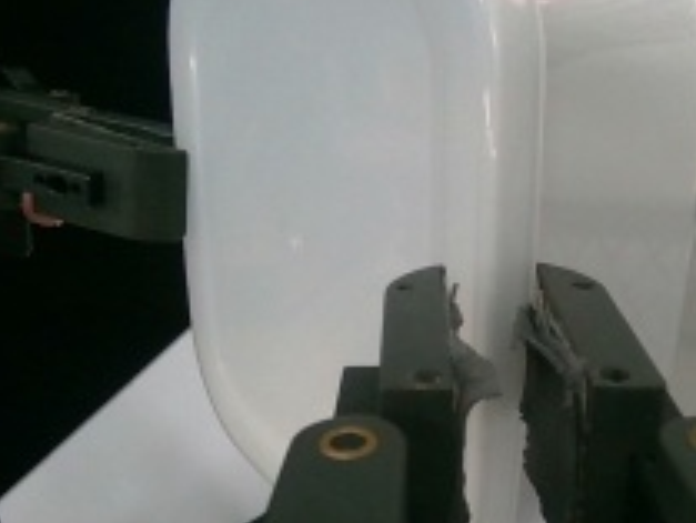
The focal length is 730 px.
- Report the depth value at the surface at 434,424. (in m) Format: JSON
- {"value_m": 0.075}
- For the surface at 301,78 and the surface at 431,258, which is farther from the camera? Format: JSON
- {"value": "surface at 301,78"}
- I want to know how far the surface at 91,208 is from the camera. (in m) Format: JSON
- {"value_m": 0.203}
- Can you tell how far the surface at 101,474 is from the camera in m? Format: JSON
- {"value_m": 0.527}
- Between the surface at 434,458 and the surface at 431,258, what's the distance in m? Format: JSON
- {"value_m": 0.051}
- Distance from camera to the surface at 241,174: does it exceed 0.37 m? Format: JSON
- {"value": false}
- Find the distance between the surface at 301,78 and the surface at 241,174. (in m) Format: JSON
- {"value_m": 0.037}
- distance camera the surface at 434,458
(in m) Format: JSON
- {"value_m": 0.075}
